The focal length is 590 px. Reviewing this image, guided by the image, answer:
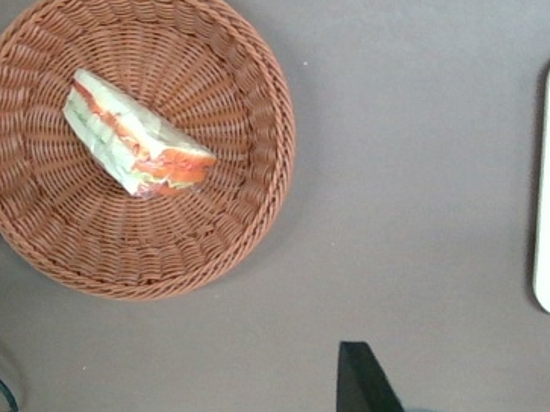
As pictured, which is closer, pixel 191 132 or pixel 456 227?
pixel 191 132

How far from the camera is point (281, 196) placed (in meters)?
0.527

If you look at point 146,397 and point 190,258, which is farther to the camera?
point 146,397

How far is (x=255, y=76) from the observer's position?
20.49 inches

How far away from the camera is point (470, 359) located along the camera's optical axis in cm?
64.0

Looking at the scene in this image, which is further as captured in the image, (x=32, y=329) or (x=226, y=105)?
(x=32, y=329)

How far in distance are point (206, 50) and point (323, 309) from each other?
285mm

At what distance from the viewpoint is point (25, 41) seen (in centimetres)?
49.3

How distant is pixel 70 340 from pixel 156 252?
5.50 inches

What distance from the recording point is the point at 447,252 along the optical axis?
61.3 cm

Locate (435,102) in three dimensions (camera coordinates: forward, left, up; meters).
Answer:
(0.580, -0.154, 0.101)

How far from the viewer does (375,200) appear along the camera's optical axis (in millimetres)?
596

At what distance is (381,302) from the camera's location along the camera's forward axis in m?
0.619

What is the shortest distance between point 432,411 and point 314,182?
0.901 feet

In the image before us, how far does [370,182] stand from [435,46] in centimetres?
14.4

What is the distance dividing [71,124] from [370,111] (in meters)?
0.283

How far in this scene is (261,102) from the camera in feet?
1.735

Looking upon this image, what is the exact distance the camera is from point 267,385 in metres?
0.630

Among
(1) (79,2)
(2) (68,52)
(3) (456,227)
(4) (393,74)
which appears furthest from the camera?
(3) (456,227)

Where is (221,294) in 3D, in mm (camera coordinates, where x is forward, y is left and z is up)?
(605, 55, -90)

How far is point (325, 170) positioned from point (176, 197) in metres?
0.148

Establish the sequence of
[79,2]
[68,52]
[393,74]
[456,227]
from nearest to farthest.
1. [79,2]
2. [68,52]
3. [393,74]
4. [456,227]

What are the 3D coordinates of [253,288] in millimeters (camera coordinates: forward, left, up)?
(606, 23, -83)
